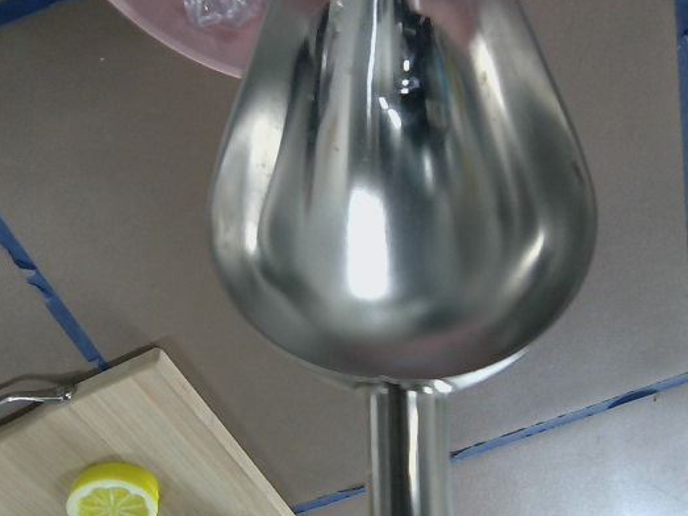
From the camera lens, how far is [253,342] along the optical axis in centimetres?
40.7

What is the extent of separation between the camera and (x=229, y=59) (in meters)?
0.230

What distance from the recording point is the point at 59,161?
334 mm

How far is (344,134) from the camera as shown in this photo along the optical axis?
121mm

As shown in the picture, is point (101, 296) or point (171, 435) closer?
point (101, 296)

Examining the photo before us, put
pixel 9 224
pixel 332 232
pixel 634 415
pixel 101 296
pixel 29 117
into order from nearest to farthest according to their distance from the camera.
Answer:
pixel 332 232 < pixel 29 117 < pixel 9 224 < pixel 101 296 < pixel 634 415

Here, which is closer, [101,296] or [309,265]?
[309,265]

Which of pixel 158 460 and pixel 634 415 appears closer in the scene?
pixel 158 460

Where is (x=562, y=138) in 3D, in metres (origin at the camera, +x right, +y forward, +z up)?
(0.050, 0.138, 0.027)

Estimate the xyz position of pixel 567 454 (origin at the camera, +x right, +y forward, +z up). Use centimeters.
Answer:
(18.4, 49.7, -16.2)

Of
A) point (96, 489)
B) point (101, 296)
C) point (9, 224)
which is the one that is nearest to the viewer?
point (9, 224)

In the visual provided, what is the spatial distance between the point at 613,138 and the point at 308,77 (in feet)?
0.970

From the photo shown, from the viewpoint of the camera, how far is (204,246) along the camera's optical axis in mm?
368

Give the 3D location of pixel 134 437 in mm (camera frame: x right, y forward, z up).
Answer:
(-142, 413, -122)

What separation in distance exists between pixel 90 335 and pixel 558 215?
1.110 feet

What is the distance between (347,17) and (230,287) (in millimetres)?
62

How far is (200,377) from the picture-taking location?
416 mm

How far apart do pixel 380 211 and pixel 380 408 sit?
40mm

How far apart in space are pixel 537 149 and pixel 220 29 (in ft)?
0.504

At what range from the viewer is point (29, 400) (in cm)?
39.5

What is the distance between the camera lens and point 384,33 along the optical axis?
0.397 feet

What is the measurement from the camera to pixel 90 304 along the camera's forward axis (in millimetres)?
380

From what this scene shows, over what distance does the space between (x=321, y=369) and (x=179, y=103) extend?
0.239m
